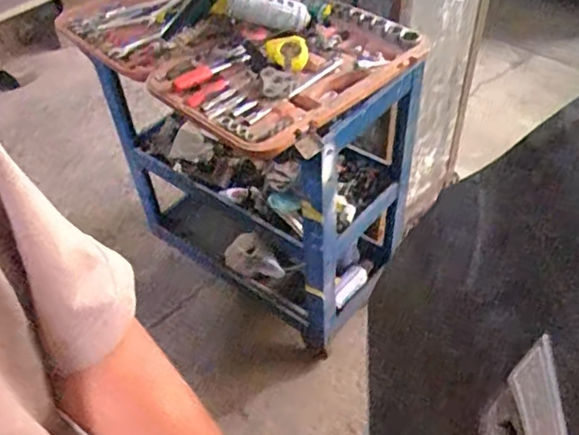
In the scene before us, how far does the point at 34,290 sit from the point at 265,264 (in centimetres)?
129.5

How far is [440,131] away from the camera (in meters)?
1.759

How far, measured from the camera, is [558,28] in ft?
7.962

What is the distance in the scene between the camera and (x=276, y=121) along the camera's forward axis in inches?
39.48

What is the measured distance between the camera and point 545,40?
2439 millimetres

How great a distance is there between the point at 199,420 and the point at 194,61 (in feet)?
3.010

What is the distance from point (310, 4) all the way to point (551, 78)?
158.4cm

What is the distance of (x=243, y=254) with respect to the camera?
163.2 centimetres

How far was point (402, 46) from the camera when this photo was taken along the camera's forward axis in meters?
1.148

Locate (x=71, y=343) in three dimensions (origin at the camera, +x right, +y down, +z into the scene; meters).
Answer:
(-0.131, 0.075, 0.341)

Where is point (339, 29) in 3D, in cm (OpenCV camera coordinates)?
(10.6, -40.0, 121.6)

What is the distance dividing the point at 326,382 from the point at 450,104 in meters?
0.887

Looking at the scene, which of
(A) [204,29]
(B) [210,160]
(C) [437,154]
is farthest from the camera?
(C) [437,154]

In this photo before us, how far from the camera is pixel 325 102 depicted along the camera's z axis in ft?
3.373

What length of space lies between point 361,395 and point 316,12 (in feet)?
3.275

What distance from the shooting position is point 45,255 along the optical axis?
1.044ft

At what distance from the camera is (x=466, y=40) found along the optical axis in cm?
154.5

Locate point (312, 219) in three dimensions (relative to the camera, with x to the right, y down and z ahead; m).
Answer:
(0.048, 0.004, 1.161)

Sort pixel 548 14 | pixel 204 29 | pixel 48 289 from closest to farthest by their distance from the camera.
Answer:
pixel 48 289 < pixel 204 29 < pixel 548 14

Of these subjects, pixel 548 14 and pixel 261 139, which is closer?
pixel 261 139

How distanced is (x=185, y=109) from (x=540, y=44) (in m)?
1.950

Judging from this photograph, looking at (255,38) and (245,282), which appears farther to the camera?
(245,282)

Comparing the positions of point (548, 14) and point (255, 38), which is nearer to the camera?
point (255, 38)
